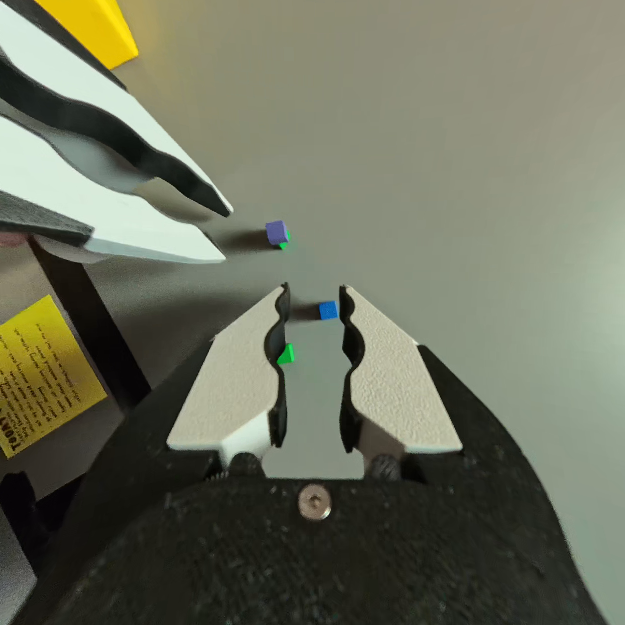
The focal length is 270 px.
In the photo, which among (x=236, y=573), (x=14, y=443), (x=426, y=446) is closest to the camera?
(x=236, y=573)

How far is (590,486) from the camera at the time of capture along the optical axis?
0.511ft

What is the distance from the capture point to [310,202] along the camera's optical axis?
0.559 ft

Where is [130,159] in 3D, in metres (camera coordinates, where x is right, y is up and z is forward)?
(-0.083, 0.070, 0.128)

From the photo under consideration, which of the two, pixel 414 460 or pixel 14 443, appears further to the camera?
pixel 14 443

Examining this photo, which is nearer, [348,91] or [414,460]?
[414,460]

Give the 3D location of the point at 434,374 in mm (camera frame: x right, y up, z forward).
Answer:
(36, -18, 81)

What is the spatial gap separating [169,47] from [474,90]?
0.193m

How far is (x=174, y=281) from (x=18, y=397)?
0.127 metres

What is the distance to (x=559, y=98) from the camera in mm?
160

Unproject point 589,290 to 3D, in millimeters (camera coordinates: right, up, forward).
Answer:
(161, 13, 157)

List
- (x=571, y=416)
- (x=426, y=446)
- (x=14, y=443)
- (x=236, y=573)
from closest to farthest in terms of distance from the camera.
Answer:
(x=236, y=573), (x=426, y=446), (x=571, y=416), (x=14, y=443)

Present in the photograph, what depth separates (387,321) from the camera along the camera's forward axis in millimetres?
104

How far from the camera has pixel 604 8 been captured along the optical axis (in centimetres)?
15.8

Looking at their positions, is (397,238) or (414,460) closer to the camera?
(414,460)

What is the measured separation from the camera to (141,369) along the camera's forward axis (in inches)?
6.94

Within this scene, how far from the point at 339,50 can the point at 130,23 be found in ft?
0.448

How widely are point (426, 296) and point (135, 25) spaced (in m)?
0.254

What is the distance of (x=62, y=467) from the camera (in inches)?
7.03

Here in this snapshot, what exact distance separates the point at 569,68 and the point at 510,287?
13.3cm

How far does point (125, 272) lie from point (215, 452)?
0.162 m

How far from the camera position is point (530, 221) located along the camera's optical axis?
0.160 m

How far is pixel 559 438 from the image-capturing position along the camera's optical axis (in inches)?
6.20
